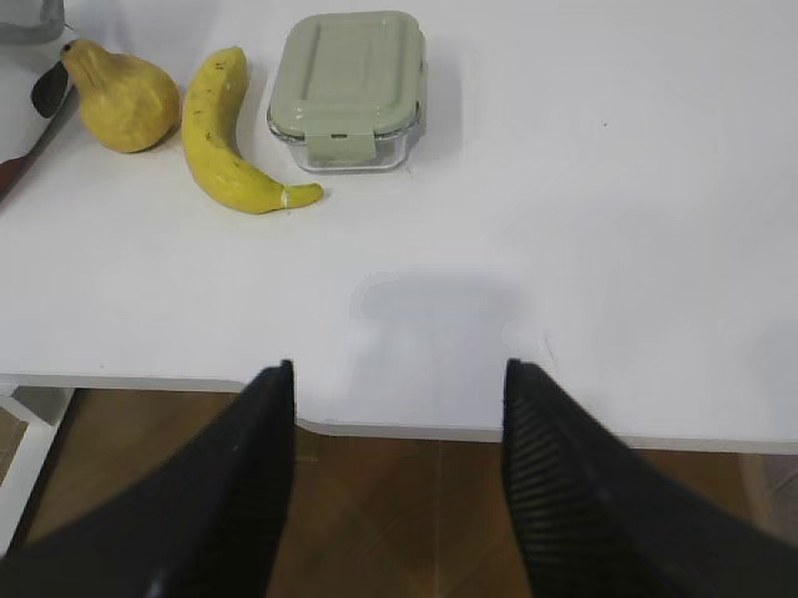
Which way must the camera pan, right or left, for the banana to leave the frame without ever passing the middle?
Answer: Right
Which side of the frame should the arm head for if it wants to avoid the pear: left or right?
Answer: Right
